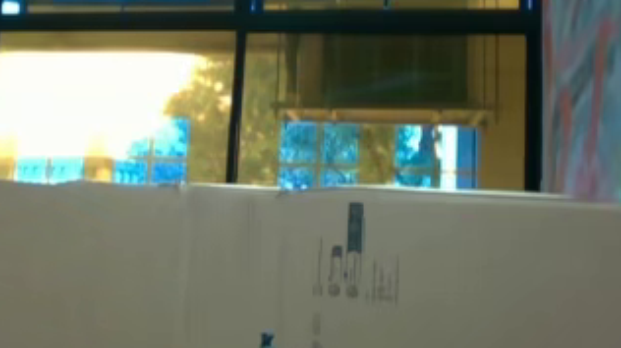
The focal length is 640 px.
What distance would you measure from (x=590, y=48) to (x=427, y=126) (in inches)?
35.12

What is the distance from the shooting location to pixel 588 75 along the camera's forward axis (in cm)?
202.6

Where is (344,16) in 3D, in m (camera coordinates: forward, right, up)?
(2.845, 0.145, 0.697)

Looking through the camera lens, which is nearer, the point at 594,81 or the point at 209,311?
the point at 209,311

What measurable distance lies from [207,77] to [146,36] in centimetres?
35.8

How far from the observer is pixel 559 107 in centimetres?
234.8

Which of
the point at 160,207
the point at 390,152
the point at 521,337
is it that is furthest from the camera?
the point at 390,152

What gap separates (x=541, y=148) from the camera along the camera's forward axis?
2.657 m

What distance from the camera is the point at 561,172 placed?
7.507 ft

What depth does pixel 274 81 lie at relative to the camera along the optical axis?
9.398 ft

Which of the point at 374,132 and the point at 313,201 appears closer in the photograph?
the point at 313,201

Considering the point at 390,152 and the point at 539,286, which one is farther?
the point at 390,152

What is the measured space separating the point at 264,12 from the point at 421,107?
2.674ft

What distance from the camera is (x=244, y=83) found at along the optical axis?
2.850 m

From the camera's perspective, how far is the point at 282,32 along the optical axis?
2.872m

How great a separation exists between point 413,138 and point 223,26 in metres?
0.984

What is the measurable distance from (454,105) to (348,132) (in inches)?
18.27

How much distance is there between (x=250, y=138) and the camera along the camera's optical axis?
284.8 cm

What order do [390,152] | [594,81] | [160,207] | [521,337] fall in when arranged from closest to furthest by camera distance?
[521,337] → [160,207] → [594,81] → [390,152]

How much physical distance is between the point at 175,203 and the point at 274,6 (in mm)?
2148

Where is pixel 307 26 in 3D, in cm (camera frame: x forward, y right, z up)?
(284.4, -2.0, 65.7)

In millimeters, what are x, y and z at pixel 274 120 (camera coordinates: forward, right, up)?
(2852, -169, 238)

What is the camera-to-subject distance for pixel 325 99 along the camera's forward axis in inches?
112.28
